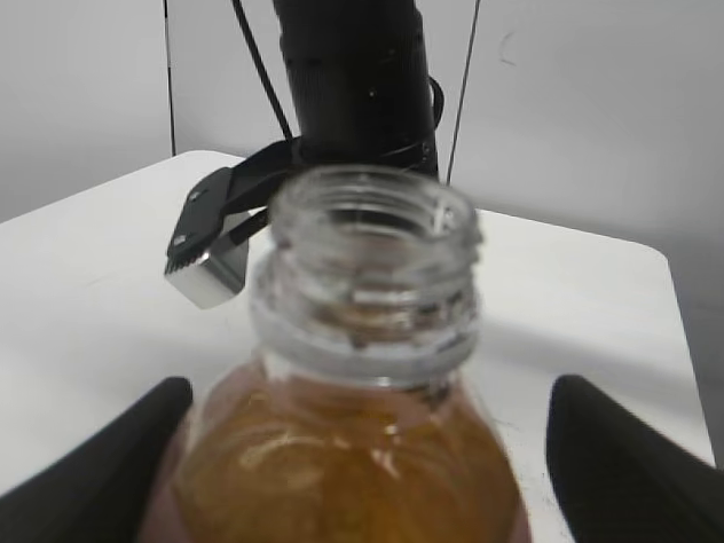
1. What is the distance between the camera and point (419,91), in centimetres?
21.9
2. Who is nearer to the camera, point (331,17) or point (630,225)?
point (331,17)
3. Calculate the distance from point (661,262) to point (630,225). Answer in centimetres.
6.3
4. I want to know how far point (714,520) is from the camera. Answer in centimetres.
7.2
